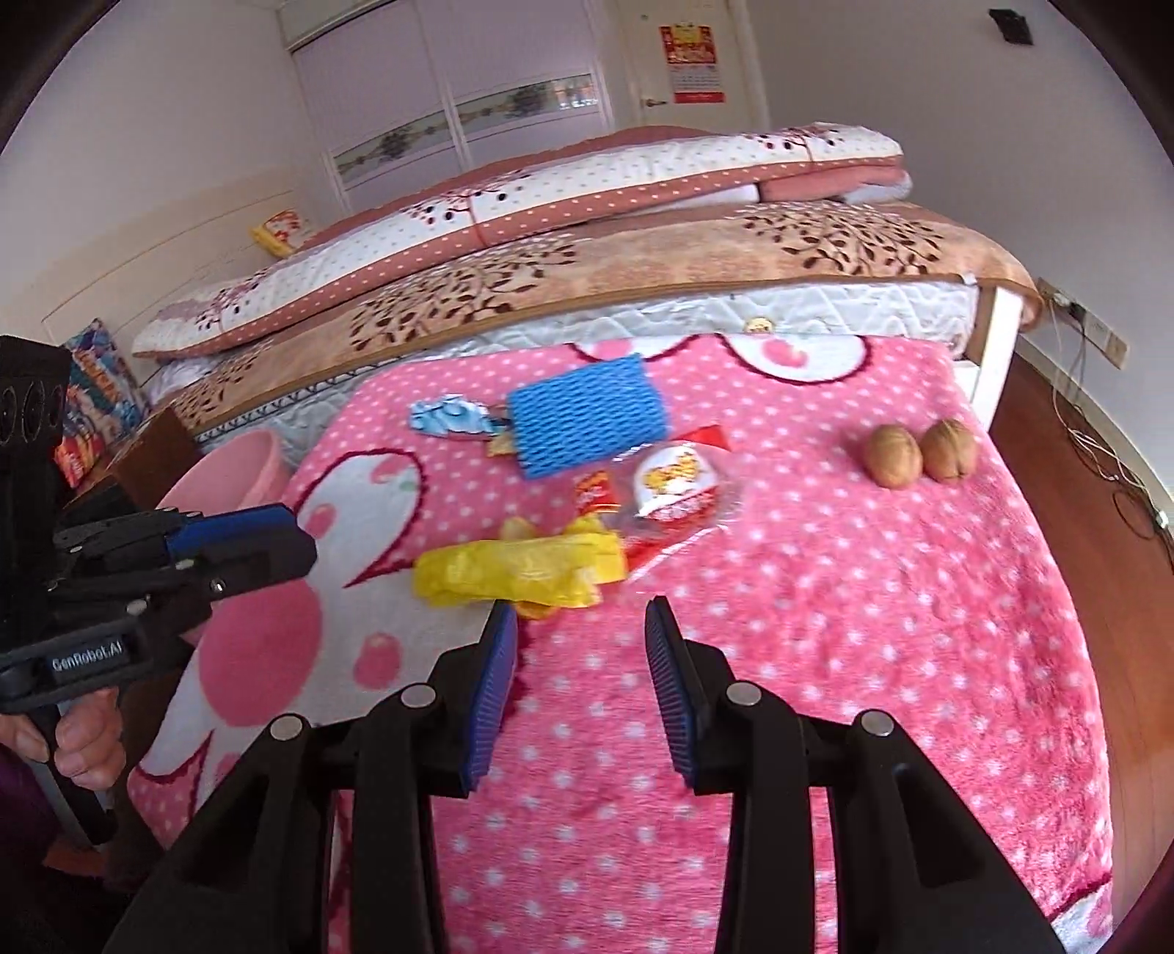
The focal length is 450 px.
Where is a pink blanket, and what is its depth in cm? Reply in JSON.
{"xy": [845, 594], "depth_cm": 17.4}
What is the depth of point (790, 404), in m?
0.27
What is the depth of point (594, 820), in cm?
13.1
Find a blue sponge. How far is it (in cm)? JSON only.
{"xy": [605, 409], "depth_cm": 26.5}
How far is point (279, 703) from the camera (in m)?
0.18
